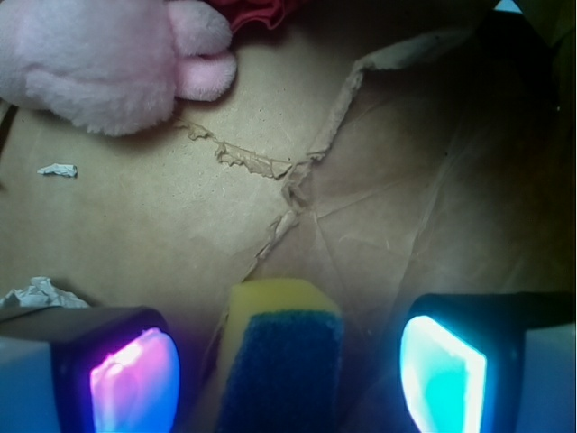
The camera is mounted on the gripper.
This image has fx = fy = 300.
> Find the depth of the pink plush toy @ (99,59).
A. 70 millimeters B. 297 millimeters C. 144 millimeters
A
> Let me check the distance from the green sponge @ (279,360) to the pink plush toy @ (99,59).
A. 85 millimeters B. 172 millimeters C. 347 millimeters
A
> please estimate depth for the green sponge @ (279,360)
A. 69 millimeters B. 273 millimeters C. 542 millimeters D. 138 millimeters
A
